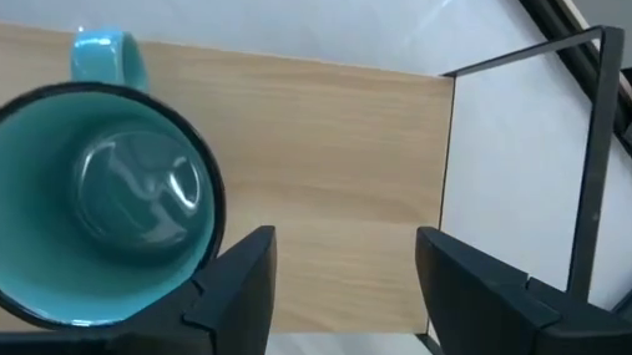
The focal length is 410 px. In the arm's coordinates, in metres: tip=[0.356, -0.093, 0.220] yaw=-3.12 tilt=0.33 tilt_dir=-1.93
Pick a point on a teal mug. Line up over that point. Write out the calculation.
Teal mug: pixel (84, 201)
Where the gripper would land: (302, 188)
Error right in the image ≈ -0.140 m
Error up in the image ≈ -0.006 m
Image right, in the arm's axes = (cos(yaw), sin(yaw)) = (cos(-3.12), sin(-3.12)) = (-1.000, -0.022)
Image up, in the arm's axes = (-sin(yaw), cos(yaw)) = (0.022, -1.000)
Move = error right * image right + error up * image up = -0.140 * (-1.000, -0.022) + (-0.006) * (0.022, -1.000) = (0.140, 0.009) m
Goal = tip + move = (0.356, -0.093) + (0.140, 0.009) = (0.496, -0.084) m
Length of the move = sqrt(0.140^2 + 0.009^2) = 0.140 m
Lined up before the move (within 0.02 m)? 0.140 >= 0.02, so no
